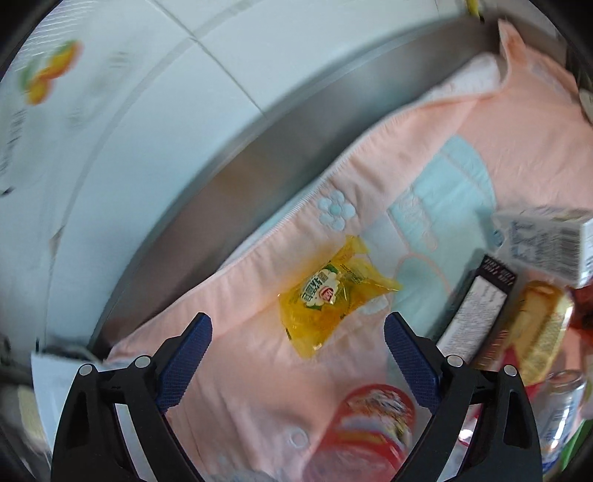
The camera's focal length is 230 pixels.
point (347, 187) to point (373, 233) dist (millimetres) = 56
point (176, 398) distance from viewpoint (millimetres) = 68
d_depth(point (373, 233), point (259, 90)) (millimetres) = 57
